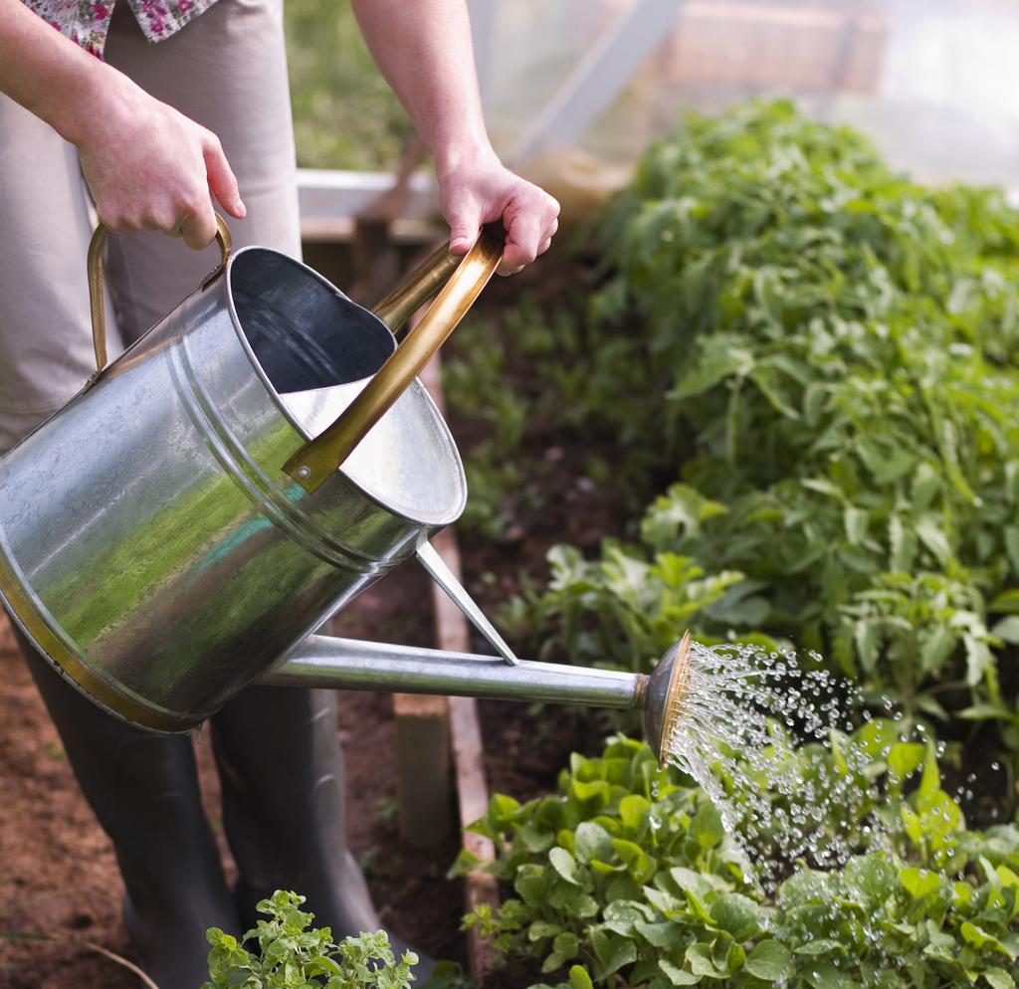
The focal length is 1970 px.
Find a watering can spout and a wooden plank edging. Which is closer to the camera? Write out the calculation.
Watering can spout: at (492, 679), depth ~ 146.8 cm
Wooden plank edging: at (462, 730), depth ~ 204.9 cm
Compare the depths: 146.8 < 204.9
Answer: watering can spout
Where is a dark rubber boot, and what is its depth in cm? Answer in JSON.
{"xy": [293, 809], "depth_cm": 175.3}
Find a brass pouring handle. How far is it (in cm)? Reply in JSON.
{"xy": [406, 353], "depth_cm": 129.1}
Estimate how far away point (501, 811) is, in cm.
179.0
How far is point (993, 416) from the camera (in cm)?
221.4
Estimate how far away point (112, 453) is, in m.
1.394
